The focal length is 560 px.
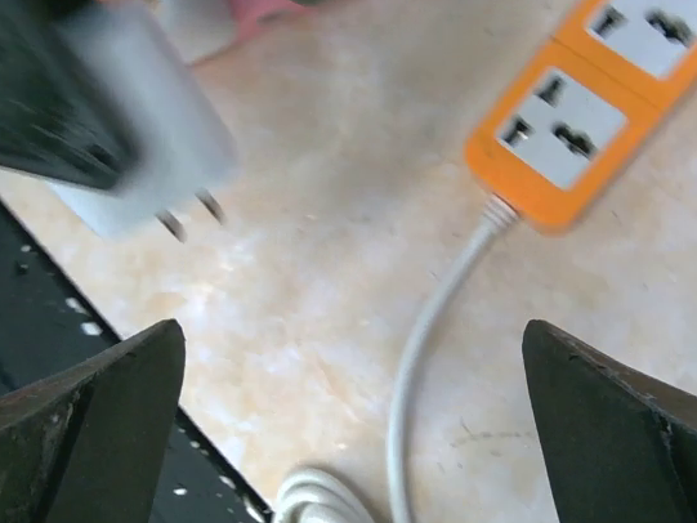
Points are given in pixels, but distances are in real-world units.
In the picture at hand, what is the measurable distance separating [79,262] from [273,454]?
147 millimetres

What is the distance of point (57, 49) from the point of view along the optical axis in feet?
0.341

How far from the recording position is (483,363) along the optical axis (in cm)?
23.1

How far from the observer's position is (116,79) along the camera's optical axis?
11.6 cm

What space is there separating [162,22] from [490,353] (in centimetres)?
17.7

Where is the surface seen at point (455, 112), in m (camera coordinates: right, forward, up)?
(0.047, 0.241, 0.065)

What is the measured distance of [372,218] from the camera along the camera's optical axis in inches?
9.86

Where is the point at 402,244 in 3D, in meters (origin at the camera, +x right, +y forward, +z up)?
(0.024, 0.245, 0.008)

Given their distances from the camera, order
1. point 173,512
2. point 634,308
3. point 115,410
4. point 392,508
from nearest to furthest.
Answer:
point 115,410 < point 634,308 < point 392,508 < point 173,512

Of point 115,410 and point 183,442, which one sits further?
point 183,442

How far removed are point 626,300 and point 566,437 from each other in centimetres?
11.8

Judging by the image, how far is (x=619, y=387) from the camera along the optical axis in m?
0.096

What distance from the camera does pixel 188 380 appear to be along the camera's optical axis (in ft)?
0.909

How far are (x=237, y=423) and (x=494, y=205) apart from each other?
0.156 metres

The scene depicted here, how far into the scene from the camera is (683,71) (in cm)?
18.4

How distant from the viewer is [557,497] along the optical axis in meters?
0.123

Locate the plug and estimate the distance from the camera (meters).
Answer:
[146,135], 0.125 meters

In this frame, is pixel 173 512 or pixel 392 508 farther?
pixel 173 512
